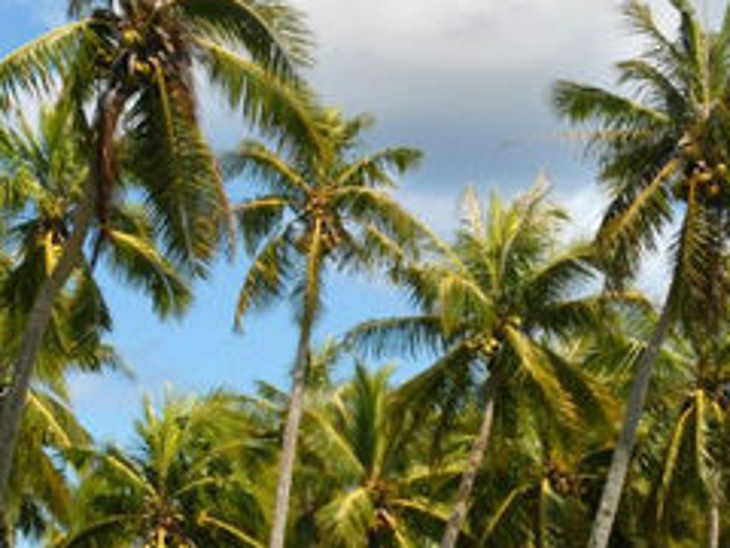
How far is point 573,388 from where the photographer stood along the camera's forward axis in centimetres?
3084

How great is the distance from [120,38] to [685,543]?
66.3 ft

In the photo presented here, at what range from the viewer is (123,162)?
2294 centimetres

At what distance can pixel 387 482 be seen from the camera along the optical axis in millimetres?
35246

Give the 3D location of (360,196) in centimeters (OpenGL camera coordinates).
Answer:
(-8, 148, -3157)

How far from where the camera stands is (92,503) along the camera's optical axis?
38.4 meters

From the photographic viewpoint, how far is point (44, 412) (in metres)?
33.6

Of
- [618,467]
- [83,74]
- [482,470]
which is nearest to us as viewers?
[83,74]

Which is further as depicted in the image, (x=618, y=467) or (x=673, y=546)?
(x=673, y=546)

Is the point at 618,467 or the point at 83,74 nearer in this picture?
the point at 83,74

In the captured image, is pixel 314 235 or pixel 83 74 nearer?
pixel 83 74

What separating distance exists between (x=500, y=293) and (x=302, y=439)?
8672 millimetres

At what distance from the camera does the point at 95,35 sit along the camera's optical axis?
22.3 m

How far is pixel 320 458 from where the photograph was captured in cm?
3937

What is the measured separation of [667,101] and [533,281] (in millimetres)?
4399

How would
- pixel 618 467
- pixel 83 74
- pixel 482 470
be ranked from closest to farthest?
pixel 83 74
pixel 618 467
pixel 482 470

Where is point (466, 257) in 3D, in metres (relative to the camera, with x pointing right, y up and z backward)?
(1.98, 0.32, -31.83)

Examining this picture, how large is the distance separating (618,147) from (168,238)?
9248 millimetres

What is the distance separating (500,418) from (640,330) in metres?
4.24

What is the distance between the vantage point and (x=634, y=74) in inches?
1131

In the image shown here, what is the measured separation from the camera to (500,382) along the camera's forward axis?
31245mm

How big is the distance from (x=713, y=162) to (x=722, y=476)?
8.50 m

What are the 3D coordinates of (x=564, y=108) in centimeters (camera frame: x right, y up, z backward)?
(356, 296, -2923)
